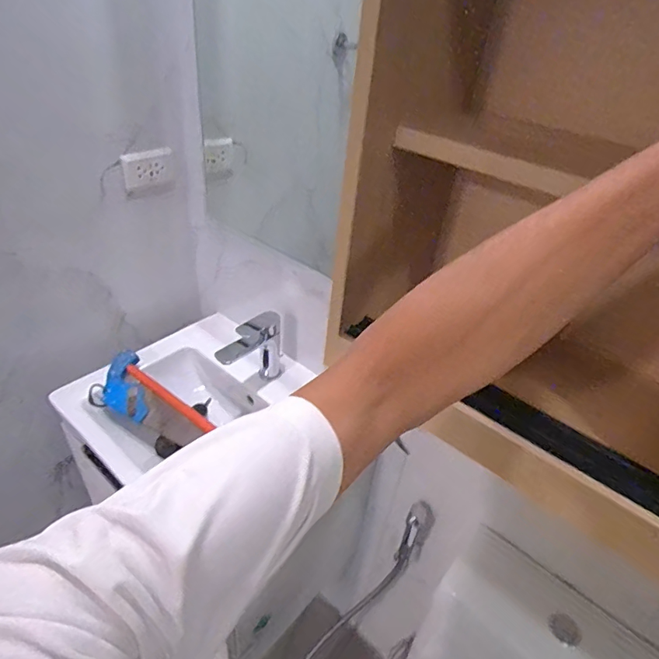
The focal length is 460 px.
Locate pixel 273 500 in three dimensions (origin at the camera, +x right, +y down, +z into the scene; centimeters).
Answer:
(-2.7, 8.3, 22.6)

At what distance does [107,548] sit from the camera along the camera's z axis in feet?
0.657

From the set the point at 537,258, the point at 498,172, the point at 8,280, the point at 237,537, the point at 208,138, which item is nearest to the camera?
the point at 237,537

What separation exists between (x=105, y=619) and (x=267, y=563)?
7.6 cm

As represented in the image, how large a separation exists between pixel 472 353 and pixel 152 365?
92.8 cm

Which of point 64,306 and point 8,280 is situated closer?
point 8,280

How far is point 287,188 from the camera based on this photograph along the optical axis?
1.368 m

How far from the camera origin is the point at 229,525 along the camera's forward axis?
215 millimetres

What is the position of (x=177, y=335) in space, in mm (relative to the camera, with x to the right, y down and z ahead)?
(-380, 15, 1160)

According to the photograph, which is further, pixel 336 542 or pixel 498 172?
pixel 336 542

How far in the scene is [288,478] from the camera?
229 millimetres

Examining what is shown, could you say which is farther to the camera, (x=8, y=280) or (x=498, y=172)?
(x=8, y=280)

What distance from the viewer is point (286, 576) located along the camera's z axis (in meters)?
1.044

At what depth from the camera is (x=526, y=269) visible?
0.812 feet

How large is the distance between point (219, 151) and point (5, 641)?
42.27 inches

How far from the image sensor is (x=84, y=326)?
1.099 meters

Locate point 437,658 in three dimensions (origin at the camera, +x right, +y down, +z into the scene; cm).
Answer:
(22.6, 69.1, 97.4)

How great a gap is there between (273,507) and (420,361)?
111mm

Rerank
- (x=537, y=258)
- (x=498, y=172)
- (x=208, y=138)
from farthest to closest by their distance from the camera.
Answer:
(x=208, y=138) → (x=498, y=172) → (x=537, y=258)

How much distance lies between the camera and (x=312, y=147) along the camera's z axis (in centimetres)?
141.3

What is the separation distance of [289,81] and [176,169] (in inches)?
17.88

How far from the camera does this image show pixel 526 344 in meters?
0.271

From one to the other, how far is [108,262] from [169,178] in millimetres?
248
